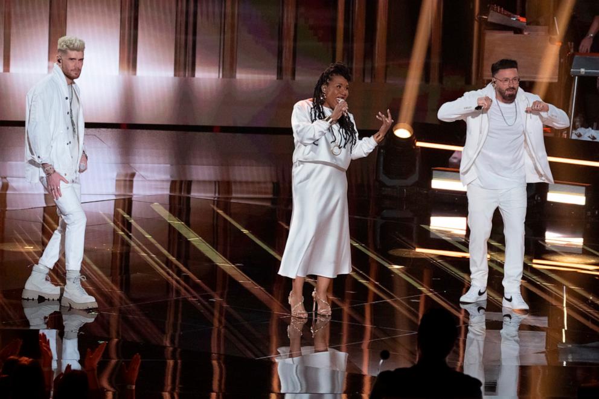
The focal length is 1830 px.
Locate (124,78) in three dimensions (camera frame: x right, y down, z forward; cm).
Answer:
(-374, -258, 3906)

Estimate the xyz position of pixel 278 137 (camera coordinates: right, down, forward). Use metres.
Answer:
(-0.45, -1.30, 38.09)

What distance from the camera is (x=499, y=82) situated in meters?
12.7

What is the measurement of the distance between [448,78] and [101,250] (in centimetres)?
2605

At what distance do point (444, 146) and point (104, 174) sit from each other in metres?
4.45

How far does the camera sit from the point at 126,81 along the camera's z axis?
128ft

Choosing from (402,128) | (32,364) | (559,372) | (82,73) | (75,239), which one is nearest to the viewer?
(32,364)

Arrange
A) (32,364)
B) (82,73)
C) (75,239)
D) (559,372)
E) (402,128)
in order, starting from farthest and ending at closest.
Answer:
1. (82,73)
2. (402,128)
3. (75,239)
4. (559,372)
5. (32,364)

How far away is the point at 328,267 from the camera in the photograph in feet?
40.0

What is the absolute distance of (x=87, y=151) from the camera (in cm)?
2819

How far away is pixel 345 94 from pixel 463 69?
2893 centimetres

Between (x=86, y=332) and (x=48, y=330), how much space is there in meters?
0.23

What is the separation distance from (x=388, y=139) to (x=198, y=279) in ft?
33.1

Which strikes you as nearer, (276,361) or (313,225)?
(276,361)

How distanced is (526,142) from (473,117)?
0.42m

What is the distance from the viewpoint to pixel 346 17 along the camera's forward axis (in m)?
40.7

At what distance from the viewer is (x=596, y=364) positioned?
10.2 meters

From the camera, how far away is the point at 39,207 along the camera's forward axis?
18.7 metres

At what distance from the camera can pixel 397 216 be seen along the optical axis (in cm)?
1987

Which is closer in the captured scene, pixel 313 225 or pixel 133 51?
pixel 313 225

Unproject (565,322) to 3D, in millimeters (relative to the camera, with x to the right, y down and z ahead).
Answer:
(1757, 809, 12062)

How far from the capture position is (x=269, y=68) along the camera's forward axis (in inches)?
1590

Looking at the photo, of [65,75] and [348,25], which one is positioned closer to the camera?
[65,75]
